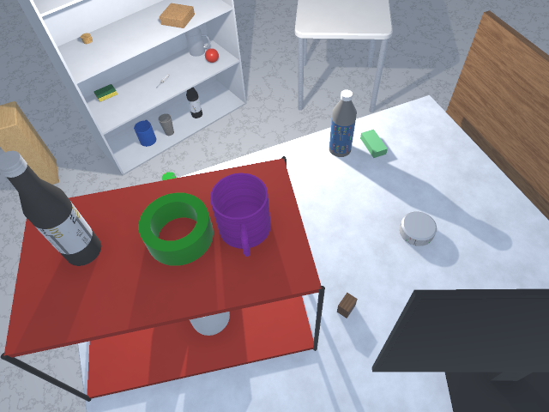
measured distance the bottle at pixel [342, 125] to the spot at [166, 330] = 67.2cm
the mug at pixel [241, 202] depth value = 74.8cm
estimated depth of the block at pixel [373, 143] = 122.1cm
